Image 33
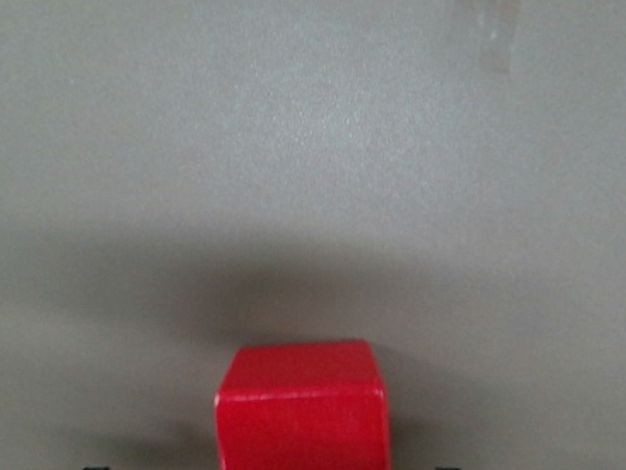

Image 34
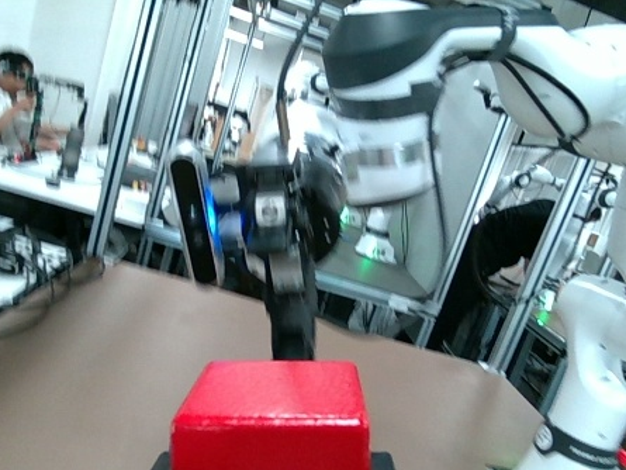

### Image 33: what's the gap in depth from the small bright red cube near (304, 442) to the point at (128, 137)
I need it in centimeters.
4.1 centimetres

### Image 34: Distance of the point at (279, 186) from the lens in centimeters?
43.7 centimetres

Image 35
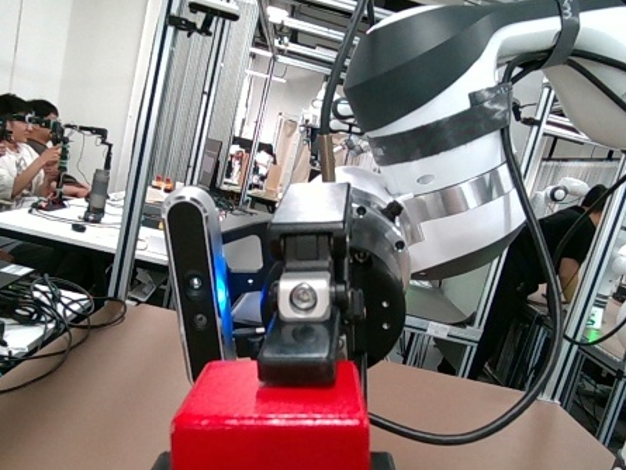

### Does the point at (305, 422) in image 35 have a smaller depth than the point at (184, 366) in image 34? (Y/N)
Y

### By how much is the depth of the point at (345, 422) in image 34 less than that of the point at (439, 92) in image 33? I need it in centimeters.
5.9 centimetres

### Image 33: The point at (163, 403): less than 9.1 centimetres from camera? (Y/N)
N

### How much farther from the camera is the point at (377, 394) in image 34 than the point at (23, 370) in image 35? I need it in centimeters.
23.9 centimetres

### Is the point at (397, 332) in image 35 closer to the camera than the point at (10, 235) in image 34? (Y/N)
Y

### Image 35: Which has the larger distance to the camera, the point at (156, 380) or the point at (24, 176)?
the point at (24, 176)

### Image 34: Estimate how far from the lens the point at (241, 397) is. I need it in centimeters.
14.8 centimetres

